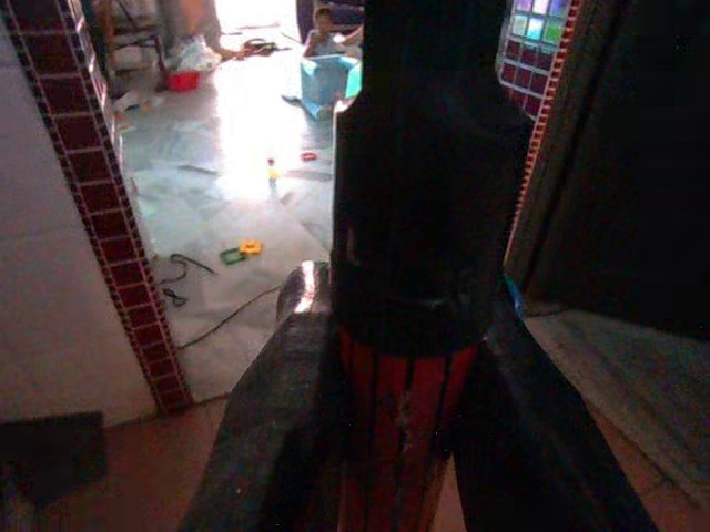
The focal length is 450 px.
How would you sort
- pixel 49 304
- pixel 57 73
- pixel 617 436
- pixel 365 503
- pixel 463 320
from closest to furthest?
pixel 463 320, pixel 365 503, pixel 57 73, pixel 49 304, pixel 617 436

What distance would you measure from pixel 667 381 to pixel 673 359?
0.302ft

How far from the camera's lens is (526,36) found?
1006 millimetres

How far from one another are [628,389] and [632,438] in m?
0.138

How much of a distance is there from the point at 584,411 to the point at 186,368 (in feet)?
3.843

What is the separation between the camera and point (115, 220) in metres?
0.723

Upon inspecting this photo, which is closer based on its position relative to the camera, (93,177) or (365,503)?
(365,503)

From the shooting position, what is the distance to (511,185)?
0.191 feet

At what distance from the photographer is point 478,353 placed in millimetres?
68

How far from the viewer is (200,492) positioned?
52 millimetres

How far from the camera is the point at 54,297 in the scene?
2.512 ft

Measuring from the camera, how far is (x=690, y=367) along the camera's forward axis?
1149 millimetres

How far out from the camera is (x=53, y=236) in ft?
2.308

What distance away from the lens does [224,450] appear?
5.6 centimetres

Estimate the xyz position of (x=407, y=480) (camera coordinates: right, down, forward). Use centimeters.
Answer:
(0.8, 3.7, 7.7)

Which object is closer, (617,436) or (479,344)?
(479,344)

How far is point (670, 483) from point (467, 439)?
112.2 cm

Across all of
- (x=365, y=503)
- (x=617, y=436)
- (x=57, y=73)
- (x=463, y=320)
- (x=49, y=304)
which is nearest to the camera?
(x=463, y=320)

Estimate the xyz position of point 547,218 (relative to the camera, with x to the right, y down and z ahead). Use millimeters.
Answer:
(505, -120, 1202)

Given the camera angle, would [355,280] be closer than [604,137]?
Yes

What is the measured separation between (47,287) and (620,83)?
1.184m

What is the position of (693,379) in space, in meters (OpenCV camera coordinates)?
(0.837, 0.289, 1.120)
